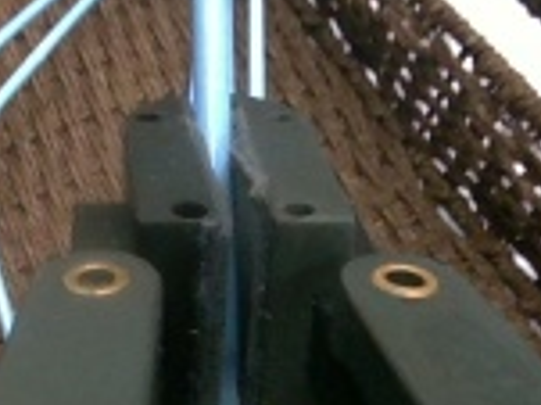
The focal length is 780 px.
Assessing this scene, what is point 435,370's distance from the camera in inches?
2.70

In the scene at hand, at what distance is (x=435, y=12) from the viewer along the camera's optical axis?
11.58 inches

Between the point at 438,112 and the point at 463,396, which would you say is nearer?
the point at 463,396

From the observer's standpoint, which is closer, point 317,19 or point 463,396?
point 463,396

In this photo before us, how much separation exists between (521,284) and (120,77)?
0.577 ft

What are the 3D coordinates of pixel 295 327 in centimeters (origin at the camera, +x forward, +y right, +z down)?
(8.9, 0.3, 1.4)

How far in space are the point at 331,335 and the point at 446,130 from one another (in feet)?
0.77

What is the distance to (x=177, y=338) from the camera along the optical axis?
0.09 m

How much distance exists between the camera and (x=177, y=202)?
0.09 metres

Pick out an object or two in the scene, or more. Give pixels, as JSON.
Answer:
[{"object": "wire", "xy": [213, 19]}]

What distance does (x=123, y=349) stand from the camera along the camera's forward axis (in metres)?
0.07

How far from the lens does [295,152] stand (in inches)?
3.97

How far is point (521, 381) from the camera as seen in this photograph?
0.223 feet

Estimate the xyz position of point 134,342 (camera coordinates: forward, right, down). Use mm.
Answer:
(67, -12, 12)

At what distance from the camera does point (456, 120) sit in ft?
0.98

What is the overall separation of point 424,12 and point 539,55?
0.149 ft

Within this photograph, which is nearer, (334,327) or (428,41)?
(334,327)

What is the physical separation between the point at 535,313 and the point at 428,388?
0.807 feet
